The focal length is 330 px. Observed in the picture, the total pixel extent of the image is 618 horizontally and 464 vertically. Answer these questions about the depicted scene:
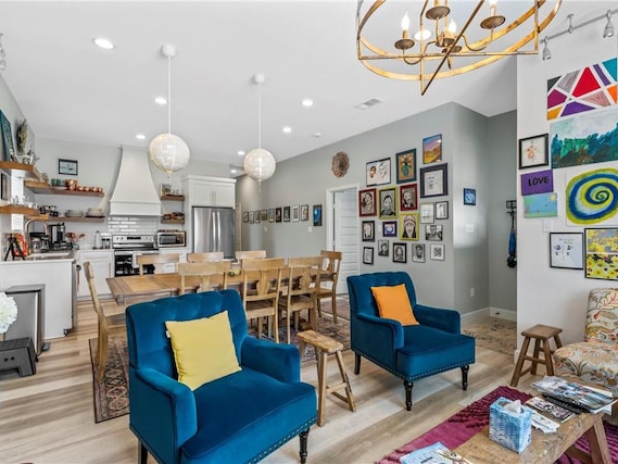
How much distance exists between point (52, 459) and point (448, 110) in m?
5.05

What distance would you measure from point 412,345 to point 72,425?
240cm

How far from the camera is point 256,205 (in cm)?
877

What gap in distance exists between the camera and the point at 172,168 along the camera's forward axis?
3.50m

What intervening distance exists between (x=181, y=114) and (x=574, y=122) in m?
4.66

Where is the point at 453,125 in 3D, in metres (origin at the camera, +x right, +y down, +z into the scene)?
(1.92, -1.41, 4.30)

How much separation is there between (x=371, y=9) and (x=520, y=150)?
8.17 feet

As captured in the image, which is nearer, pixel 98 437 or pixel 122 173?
pixel 98 437

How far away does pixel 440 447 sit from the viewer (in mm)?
1307

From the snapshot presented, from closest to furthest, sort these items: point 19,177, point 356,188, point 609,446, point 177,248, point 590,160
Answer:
point 609,446 < point 590,160 < point 19,177 < point 356,188 < point 177,248

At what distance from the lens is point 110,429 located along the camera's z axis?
84.4 inches

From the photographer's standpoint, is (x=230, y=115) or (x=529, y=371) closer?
(x=529, y=371)

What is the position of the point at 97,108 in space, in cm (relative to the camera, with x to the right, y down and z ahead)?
(-290, -170, 455)

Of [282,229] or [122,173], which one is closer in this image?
[122,173]

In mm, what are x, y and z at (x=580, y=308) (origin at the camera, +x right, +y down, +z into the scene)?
(2340, 654, 2767)

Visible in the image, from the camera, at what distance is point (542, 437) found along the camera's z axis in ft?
4.52

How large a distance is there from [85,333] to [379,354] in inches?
145

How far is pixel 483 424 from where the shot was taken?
2139mm

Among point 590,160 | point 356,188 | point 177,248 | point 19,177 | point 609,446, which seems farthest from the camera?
point 177,248

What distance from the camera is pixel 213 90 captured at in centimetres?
398

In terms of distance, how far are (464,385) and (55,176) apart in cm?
712

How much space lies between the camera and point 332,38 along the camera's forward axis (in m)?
2.92

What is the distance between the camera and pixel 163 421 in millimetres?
1438
